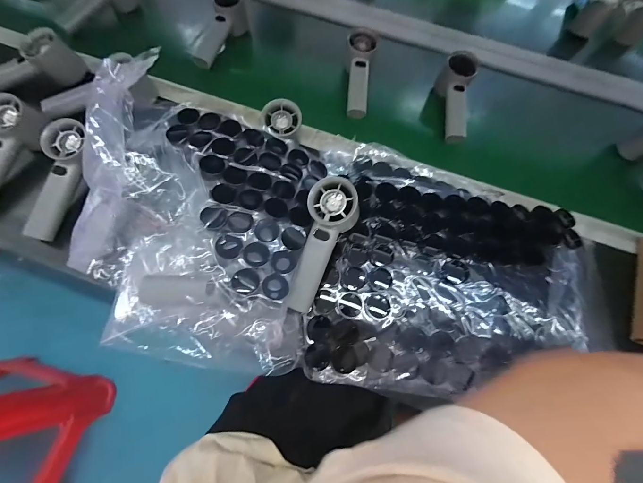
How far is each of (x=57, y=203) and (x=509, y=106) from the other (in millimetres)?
788

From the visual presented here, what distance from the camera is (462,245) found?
0.354 m

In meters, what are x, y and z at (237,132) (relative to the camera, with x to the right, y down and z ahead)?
(-0.113, -0.147, 0.370)

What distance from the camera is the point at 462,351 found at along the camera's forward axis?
32.6 cm

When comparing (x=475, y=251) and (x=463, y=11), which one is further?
(x=463, y=11)

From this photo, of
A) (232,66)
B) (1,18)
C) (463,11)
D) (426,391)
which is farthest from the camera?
(463,11)

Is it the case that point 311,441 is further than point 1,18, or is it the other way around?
point 1,18

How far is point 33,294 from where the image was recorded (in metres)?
1.082

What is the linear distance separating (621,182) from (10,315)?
1.779 m

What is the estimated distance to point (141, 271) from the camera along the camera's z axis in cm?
35.0

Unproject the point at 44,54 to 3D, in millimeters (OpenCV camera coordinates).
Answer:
(-417, -281, 412)

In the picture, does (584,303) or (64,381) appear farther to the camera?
(64,381)

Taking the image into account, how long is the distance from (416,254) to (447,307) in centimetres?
7.4

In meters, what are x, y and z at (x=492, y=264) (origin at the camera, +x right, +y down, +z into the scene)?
(0.216, 0.029, 0.346)

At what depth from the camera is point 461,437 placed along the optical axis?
0.127 m

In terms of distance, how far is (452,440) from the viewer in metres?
0.127

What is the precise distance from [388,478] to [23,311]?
1.509 m

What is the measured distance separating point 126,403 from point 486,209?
1.220 m

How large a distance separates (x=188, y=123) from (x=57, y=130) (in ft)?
0.559

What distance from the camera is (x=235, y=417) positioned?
1.423 feet

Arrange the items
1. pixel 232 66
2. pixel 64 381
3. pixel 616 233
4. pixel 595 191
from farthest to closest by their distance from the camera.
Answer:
pixel 64 381 > pixel 232 66 > pixel 595 191 > pixel 616 233

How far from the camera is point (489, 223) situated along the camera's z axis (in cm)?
36.7

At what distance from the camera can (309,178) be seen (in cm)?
38.1
